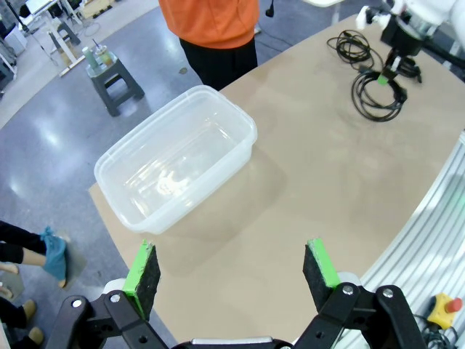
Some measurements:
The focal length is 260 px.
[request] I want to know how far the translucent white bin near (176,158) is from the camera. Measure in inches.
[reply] 25.1 inches or so.
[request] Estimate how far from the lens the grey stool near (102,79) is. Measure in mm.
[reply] Its depth is about 1678 millimetres.
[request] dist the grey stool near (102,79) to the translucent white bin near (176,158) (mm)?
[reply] They're about 1486 millimetres apart.
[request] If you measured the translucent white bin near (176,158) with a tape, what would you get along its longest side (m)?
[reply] That's around 0.331 metres.
